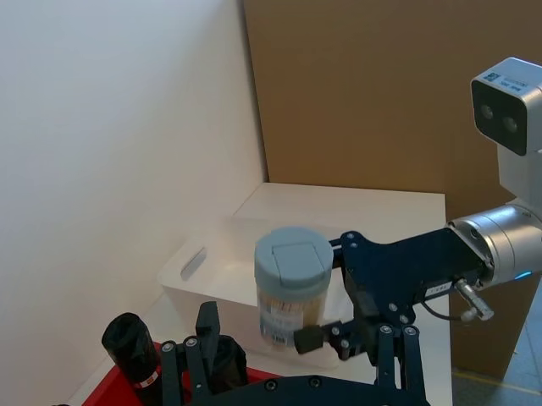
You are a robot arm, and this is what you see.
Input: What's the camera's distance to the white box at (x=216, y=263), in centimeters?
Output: 64.8
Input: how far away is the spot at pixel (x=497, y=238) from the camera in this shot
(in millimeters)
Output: 240
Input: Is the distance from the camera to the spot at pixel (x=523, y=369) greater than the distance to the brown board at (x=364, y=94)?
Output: Yes.
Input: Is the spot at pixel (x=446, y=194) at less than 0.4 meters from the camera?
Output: No.
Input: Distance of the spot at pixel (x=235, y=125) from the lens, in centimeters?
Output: 85.5
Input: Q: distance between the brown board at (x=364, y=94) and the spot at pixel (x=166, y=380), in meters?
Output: 0.788
